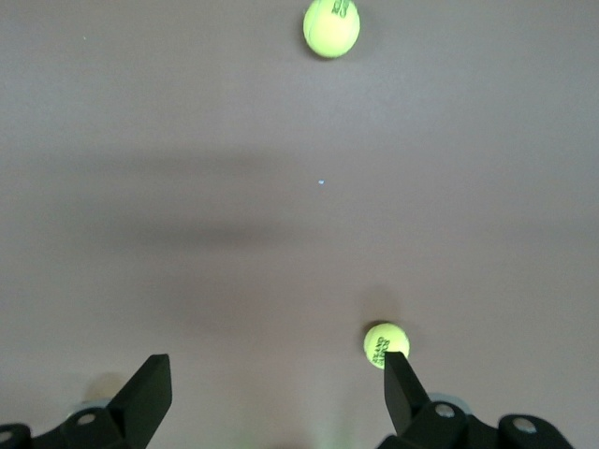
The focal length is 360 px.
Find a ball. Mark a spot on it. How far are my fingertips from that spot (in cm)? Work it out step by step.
Where the fingertips would meet: pixel (277, 357), depth ≈ 16.4 cm
Ball: pixel (331, 21), depth ≈ 41.0 cm
Ahead = object depth − fingertip depth = 41.0 − 16.4 = 24.6 cm
Right of the fingertips ≈ 4.5 cm
Down from the fingertips ≈ -29.3 cm
Straight-line distance = √(ahead² + right² + down²) = √(24.6² + 4.5² + (-29.3)²) = 38.5 cm
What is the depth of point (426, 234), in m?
0.550
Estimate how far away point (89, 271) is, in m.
0.558
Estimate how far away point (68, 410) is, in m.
0.630
